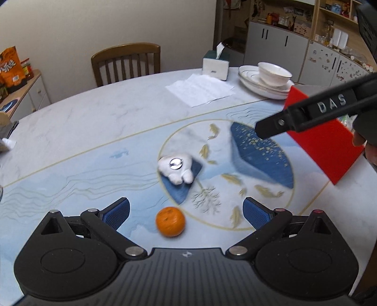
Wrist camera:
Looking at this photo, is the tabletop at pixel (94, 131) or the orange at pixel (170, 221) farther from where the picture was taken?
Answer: tabletop
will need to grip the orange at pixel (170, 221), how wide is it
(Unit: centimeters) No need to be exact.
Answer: 3
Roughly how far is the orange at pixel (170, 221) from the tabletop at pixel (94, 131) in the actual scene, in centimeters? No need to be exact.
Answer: 27
